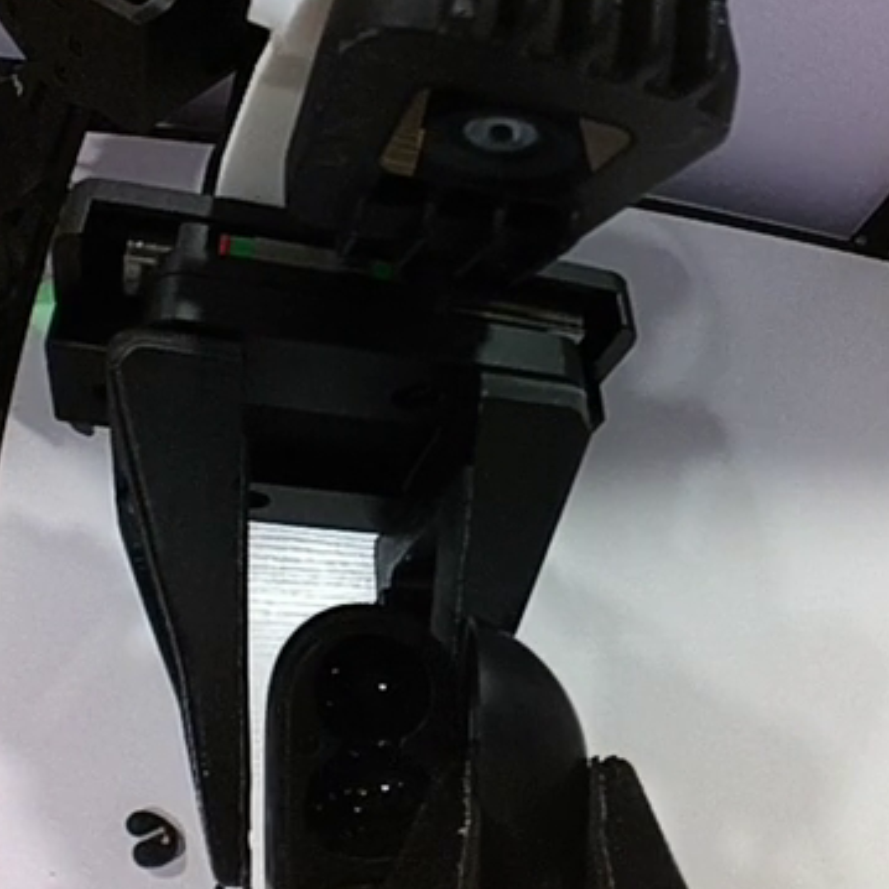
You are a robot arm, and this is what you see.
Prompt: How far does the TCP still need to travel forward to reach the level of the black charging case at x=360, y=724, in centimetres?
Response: The black charging case at x=360, y=724: 1.4 centimetres.

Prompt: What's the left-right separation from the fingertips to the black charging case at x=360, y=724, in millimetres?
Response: Looks like 25 millimetres to the left.

